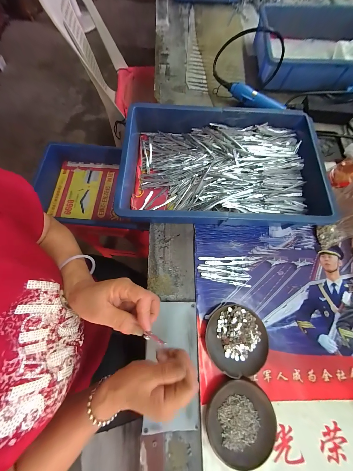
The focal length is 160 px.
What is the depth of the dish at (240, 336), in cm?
30.1
